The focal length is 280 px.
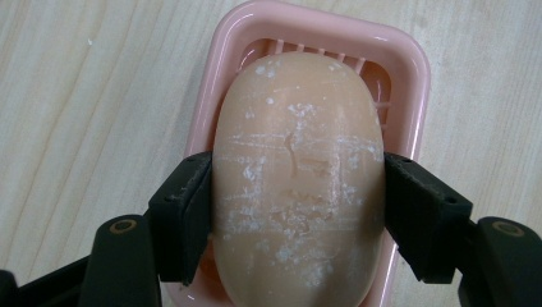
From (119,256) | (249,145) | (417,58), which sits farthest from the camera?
(417,58)

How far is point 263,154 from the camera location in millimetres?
76

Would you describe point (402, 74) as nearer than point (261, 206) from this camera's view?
No

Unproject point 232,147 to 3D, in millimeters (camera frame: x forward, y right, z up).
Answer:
(80, -11, 2)

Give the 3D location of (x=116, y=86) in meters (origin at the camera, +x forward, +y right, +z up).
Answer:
(0.134, -0.075, 0.033)

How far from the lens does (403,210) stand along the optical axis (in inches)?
3.14

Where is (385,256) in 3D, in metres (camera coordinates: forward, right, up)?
(0.098, 0.041, -0.037)

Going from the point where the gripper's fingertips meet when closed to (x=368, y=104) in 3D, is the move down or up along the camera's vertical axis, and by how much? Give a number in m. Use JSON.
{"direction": "up", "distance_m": 0.023}

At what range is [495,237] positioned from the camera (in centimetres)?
6.1

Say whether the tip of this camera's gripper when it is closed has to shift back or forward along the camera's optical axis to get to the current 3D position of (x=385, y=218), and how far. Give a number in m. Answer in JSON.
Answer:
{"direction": "back", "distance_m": 0.025}

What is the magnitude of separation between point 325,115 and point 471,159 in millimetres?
103

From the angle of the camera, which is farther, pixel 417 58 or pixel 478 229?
pixel 417 58

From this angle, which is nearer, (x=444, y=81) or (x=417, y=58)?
(x=417, y=58)

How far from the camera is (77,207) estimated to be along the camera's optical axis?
0.432 feet

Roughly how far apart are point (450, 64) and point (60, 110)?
192mm

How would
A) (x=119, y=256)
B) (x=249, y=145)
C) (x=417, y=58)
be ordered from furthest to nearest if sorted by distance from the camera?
(x=417, y=58)
(x=249, y=145)
(x=119, y=256)

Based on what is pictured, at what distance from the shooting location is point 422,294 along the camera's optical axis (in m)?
0.13

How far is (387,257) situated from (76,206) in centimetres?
13.9

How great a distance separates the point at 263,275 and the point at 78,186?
10.9 centimetres

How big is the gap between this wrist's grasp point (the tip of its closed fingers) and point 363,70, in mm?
53

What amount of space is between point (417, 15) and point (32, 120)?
0.641ft

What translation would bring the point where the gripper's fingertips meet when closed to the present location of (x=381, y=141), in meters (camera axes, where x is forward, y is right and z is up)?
(-0.027, 0.025, 0.011)

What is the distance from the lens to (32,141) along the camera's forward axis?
13.2 centimetres

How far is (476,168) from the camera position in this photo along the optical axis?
0.14m

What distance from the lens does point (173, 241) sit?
67 mm

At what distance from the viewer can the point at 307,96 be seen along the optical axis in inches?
3.08

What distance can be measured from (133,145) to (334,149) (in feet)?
0.33
